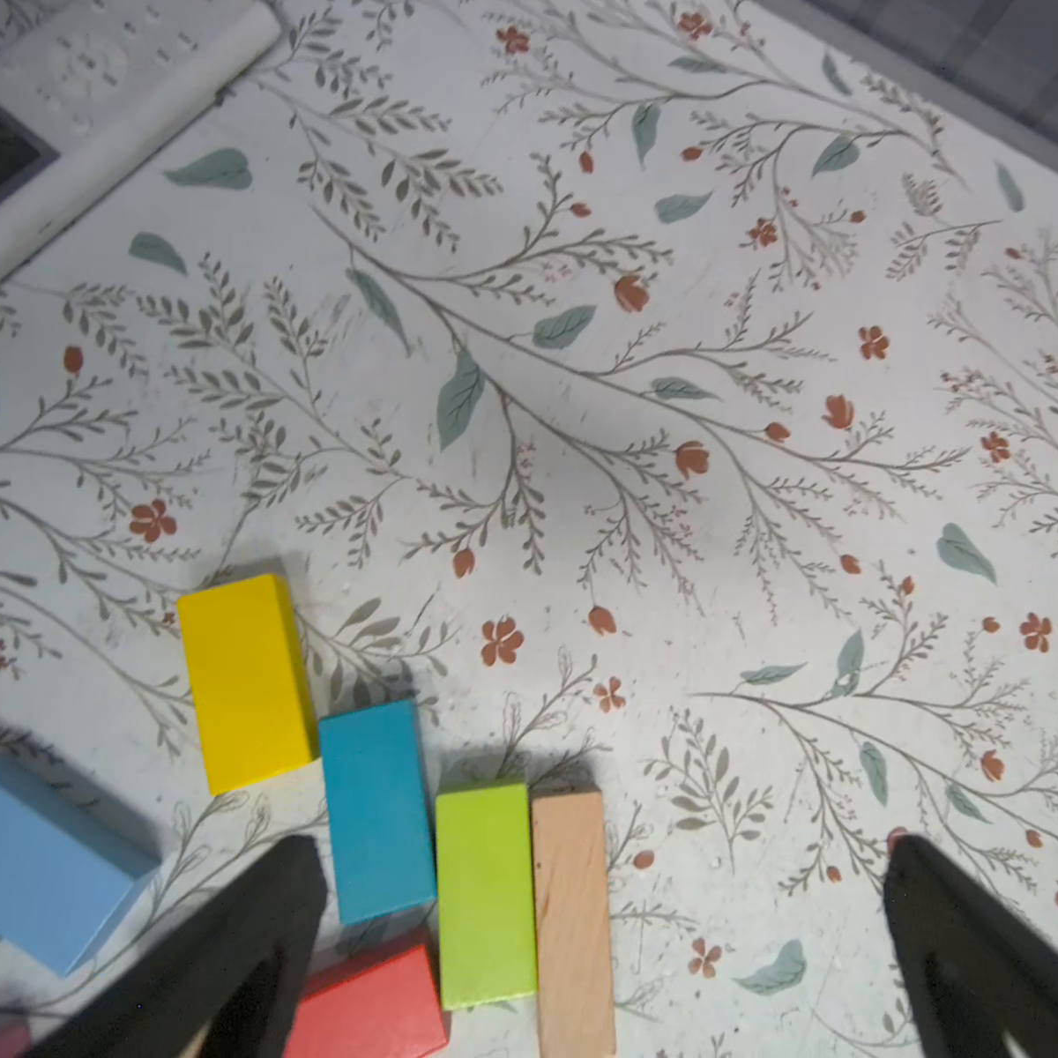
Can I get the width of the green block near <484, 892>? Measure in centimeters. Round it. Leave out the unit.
3

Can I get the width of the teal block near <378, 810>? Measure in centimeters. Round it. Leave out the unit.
3

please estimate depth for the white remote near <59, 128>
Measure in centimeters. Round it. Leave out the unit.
21

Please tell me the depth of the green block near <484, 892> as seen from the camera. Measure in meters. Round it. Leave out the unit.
0.19

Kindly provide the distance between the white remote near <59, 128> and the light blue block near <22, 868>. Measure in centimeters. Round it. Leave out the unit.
23

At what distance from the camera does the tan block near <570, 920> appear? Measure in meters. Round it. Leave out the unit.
0.20

